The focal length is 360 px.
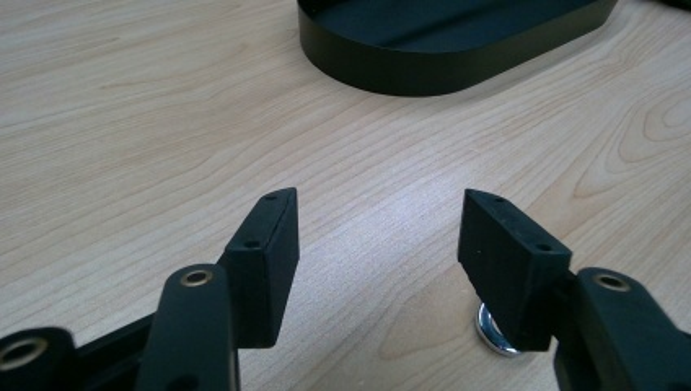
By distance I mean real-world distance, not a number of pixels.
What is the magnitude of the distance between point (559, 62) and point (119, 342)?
0.301 meters

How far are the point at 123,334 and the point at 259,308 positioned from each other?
2.5 cm

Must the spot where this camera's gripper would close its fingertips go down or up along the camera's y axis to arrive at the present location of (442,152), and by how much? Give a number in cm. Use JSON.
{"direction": "up", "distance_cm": 3.2}

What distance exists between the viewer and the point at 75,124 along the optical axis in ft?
0.655

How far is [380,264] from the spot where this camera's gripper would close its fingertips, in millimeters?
46

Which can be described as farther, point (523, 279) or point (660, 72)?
point (660, 72)

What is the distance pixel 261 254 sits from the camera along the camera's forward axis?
71 millimetres

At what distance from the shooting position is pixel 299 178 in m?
0.182

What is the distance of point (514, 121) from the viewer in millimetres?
214

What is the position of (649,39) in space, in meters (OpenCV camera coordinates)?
(0.241, -0.124, 0.278)

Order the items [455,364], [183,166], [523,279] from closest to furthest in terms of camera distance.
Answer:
[523,279], [455,364], [183,166]

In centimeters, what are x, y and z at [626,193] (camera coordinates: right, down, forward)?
(14.6, -0.1, 18.2)

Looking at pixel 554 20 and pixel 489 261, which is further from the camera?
pixel 554 20

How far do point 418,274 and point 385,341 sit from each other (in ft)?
0.105

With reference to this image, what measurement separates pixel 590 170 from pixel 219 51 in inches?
9.71

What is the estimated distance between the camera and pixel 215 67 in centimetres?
23.8

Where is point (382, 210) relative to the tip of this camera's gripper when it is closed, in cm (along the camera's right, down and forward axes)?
(0.8, 0.0, 5.7)

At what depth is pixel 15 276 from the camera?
0.144 meters

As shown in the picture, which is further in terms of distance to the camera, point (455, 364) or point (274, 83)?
point (274, 83)

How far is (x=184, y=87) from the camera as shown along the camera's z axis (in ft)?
0.734

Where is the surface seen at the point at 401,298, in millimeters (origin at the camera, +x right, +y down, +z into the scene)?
(23, 42, 144)

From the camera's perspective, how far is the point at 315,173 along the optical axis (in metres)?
0.184

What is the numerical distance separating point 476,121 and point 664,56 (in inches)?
7.03

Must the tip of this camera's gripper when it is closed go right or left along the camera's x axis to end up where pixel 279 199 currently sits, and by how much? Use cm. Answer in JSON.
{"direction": "left", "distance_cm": 2.7}

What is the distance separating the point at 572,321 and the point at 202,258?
0.136 meters

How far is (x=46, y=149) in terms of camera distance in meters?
0.187

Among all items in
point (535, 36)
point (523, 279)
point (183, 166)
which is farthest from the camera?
point (535, 36)
